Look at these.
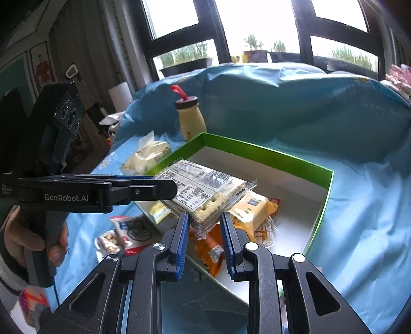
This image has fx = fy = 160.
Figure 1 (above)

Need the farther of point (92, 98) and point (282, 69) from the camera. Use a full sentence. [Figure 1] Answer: Comparing how far point (92, 98) and point (282, 69) are from the camera, the farther is point (92, 98).
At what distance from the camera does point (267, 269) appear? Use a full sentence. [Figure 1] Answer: Relative to the camera, point (267, 269) sits at a depth of 6.0 cm.
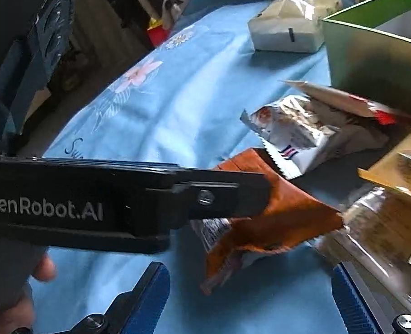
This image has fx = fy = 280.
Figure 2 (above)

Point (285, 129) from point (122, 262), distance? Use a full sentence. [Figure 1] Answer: Point (285, 129) and point (122, 262) are 41.8 cm apart.
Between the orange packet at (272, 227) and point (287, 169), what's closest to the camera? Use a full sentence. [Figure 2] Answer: The orange packet at (272, 227) and point (287, 169) differ in depth, and the closer of them is the orange packet at (272, 227).
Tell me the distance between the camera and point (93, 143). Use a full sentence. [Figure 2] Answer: Looking through the camera, point (93, 143) is about 32.6 cm away.
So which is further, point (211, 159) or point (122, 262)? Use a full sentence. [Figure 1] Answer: Between point (211, 159) and point (122, 262), the object deeper in the scene is point (211, 159).
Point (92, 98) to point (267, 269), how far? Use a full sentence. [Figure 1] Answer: The actual distance between point (92, 98) and point (267, 269) is close to 157.4 cm.
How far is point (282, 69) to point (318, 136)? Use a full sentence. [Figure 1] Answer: The actual distance between point (282, 69) and point (318, 136) is close to 22.8 cm.
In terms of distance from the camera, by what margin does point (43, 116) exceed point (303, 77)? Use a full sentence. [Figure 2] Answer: Point (43, 116) is farther from the camera than point (303, 77) by 165.7 cm.
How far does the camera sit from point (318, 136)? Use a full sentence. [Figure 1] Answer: From the look of it, point (318, 136) is 30.7 cm from the camera.
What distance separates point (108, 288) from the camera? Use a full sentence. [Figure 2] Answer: Measured from the camera, point (108, 288) is 16.9 cm away.
